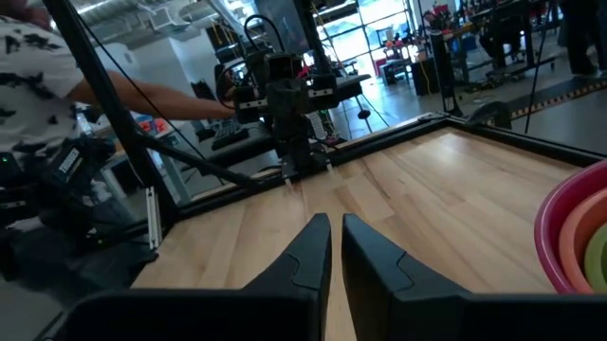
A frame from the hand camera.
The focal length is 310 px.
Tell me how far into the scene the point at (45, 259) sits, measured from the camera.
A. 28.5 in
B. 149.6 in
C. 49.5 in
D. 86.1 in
A

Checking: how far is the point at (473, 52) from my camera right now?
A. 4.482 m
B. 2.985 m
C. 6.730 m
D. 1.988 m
A

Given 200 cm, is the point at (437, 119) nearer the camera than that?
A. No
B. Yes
B

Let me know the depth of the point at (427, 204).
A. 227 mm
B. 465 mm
B

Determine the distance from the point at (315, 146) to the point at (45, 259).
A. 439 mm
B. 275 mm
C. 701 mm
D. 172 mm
C

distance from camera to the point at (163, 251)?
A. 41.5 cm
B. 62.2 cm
B

